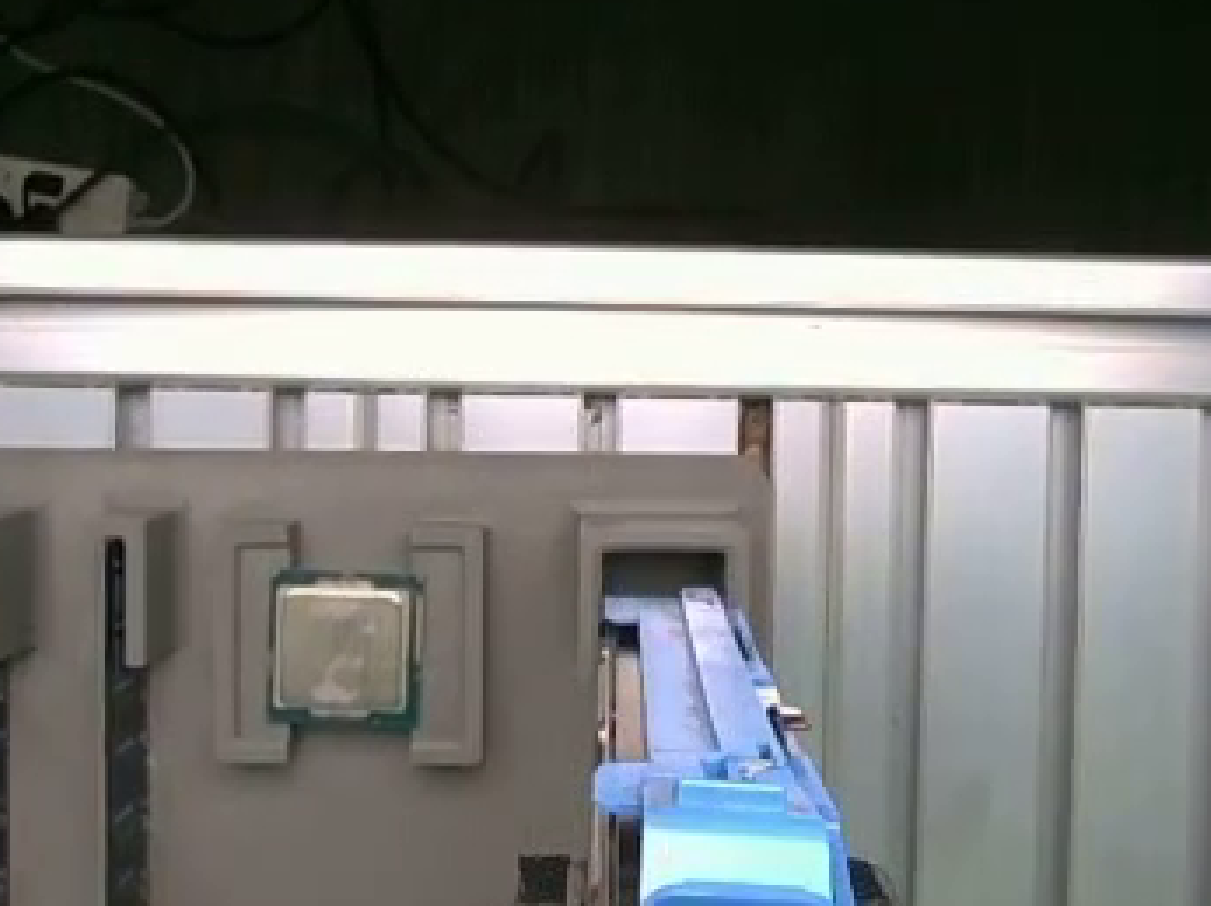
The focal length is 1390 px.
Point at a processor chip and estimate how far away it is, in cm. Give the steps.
Pixel: (341, 666)
Edges: (341, 721), (347, 578)
Span in the image = sqrt((347 - 341)^2 + (721 - 578)^2) = 143 px
True span ≈ 3.5 cm
Distance = focal length * true span / span in the image = 1390 * 3.5 / 143 = 34.0 cm
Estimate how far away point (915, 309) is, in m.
0.353
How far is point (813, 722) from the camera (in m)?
0.354
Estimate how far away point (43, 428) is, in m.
0.350
